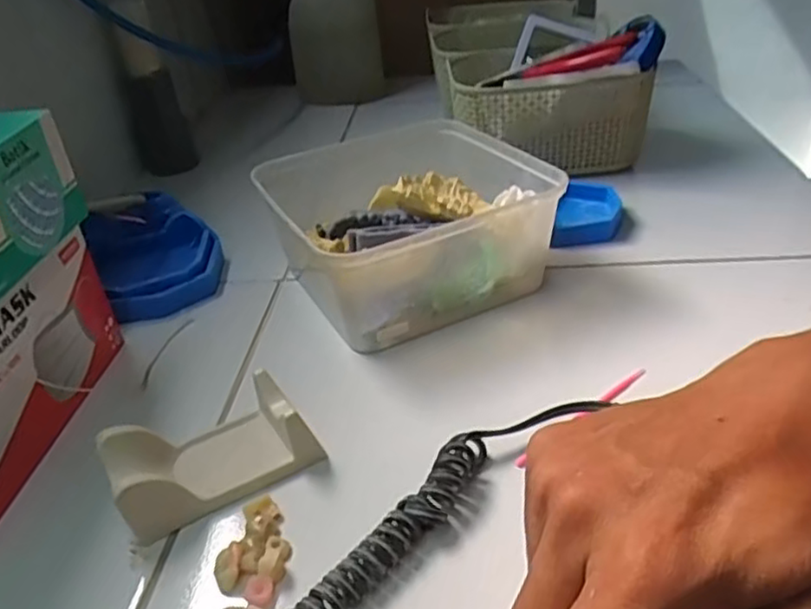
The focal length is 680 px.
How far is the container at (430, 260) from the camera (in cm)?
45.8
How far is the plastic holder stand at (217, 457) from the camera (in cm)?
31.5
